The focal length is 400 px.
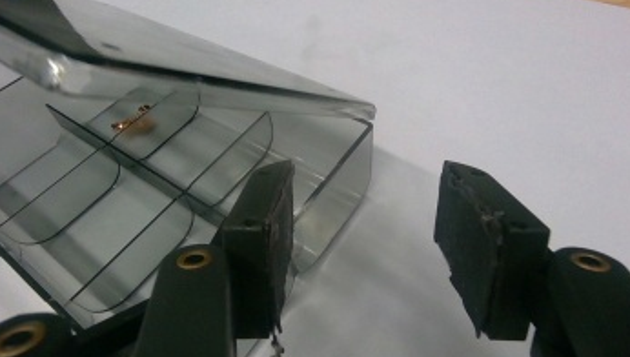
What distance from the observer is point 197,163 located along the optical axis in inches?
8.69

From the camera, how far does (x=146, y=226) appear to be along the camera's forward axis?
0.648 feet

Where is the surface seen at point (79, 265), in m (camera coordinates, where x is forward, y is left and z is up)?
(0.189, 0.111, -0.041)

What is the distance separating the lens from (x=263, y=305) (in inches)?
3.08

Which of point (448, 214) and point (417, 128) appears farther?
point (417, 128)

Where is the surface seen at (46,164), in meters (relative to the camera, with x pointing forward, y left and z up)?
(0.233, 0.156, 0.008)

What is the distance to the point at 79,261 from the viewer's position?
0.19 meters

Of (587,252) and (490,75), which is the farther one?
(490,75)

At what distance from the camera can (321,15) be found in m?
0.30

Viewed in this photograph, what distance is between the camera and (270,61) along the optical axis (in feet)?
0.90

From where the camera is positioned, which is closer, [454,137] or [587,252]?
[587,252]

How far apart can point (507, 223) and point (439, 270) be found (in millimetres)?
103

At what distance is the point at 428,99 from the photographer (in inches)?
9.23

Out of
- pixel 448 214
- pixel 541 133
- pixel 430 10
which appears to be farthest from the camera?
pixel 430 10

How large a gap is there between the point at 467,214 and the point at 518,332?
1.01 inches

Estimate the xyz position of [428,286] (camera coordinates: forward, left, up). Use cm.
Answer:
(16.5, -4.8, -4.6)

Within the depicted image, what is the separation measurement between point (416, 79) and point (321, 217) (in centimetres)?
13.4

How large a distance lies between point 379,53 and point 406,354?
0.629 feet

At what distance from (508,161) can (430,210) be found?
0.05 metres

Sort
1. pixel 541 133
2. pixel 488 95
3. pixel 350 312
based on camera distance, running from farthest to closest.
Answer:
pixel 488 95 → pixel 541 133 → pixel 350 312

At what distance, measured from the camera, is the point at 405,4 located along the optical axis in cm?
30.2

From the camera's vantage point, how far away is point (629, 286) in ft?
0.20

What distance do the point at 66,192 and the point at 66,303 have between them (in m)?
0.07
